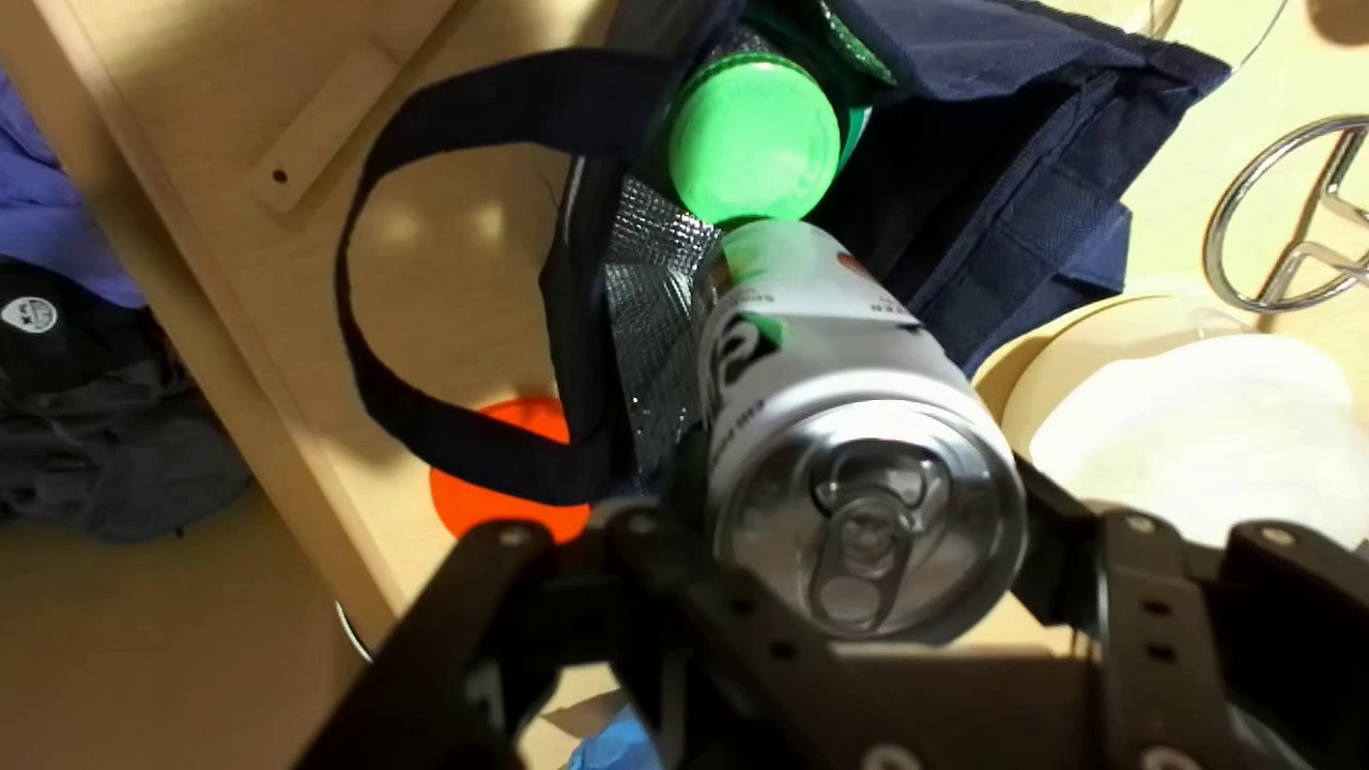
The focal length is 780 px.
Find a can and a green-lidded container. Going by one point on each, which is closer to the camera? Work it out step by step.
Can: at (867, 501), depth ~ 13.9 cm
Green-lidded container: at (753, 148), depth ~ 26.3 cm
Compare the depths: 13.9 < 26.3
Closer: can
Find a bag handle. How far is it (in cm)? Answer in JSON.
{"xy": [568, 99], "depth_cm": 19.2}
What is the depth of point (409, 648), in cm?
9.3
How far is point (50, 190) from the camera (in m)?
0.599
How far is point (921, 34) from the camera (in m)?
0.264
